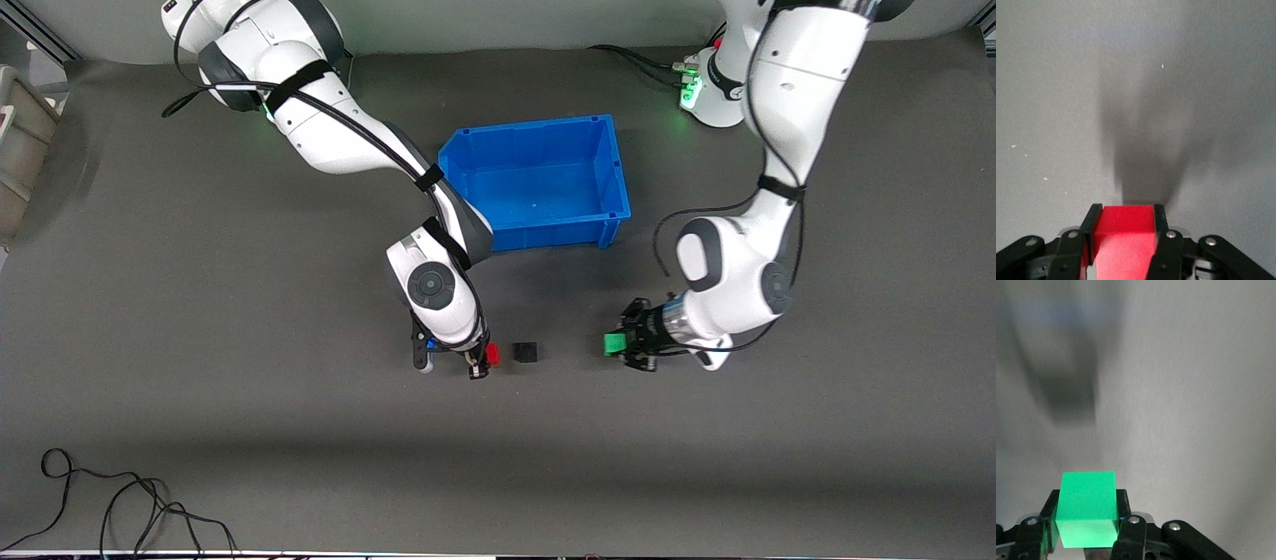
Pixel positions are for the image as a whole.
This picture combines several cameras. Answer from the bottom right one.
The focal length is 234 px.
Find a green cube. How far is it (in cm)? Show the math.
Location: (1088, 510)
Opposite edges: (1086, 471), (1086, 548)
Size in pixels = 548 - 471 = 77 px
True size: about 4.5 cm
Distance from the camera = focal length * true size / size in pixels = 234 * 4.5 / 77 = 13.7 cm
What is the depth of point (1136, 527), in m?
0.112
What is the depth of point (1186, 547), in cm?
9.6
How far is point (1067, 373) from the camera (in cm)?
17.2
